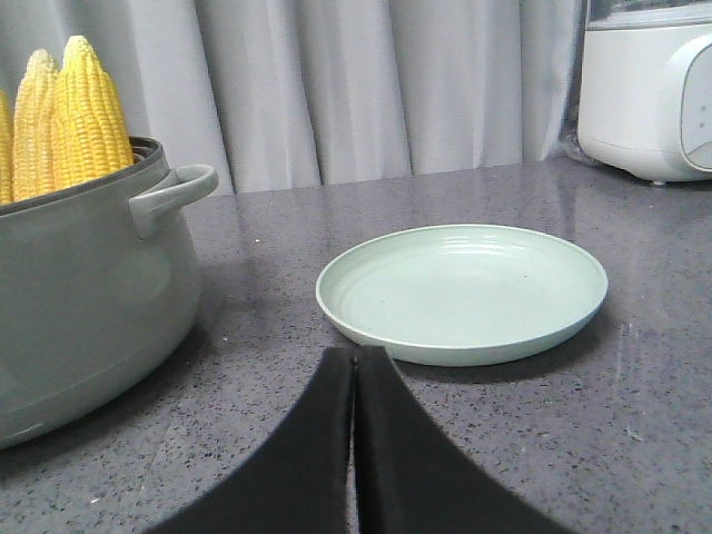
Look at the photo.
**Question:** depth of the green plate @ x=463, y=286
[mm]
**Answer:** ~422 millimeters.

**Question:** Give me the direct distance from the point at x=675, y=329 to the green plate @ x=463, y=286. [mm]
**Answer:** ~141 millimeters.

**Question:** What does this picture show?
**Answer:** A speckled dark countertop holds a grey pot with corn cobs sticking out, an empty pale green plate and a white appliance, with a light curtain-like backdrop behind.

**Question:** Which object, the point at x=259, y=112 or the point at x=536, y=258, has more distance to the camera?
**Answer:** The point at x=259, y=112.

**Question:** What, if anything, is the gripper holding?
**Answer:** Nothing

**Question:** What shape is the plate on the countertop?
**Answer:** Round

**Question:** So how far away from us is the point at x=528, y=371 in this picture? [mm]
**Answer:** ~326 millimeters.

